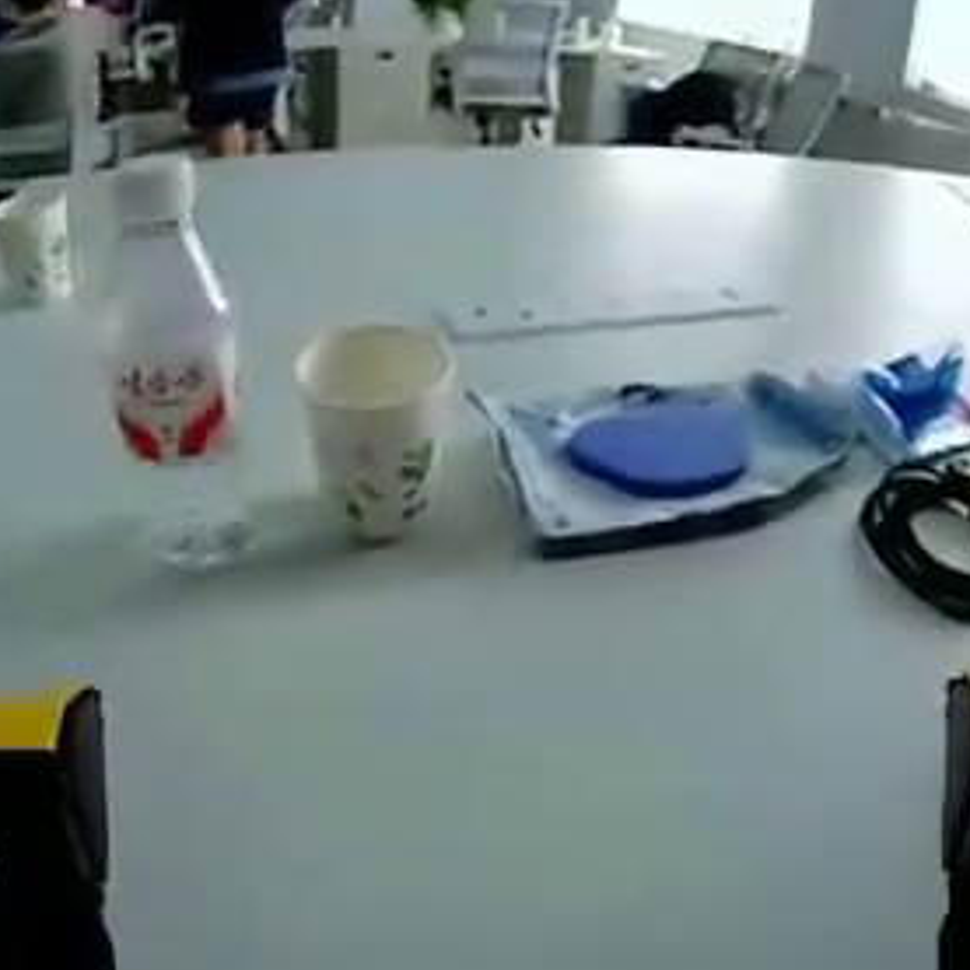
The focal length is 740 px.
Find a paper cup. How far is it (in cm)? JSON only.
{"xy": [379, 379], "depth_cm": 34.7}
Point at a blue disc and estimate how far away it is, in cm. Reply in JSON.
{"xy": [667, 449], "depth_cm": 39.9}
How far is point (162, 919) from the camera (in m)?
0.17
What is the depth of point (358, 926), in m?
0.18
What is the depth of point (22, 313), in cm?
51.4
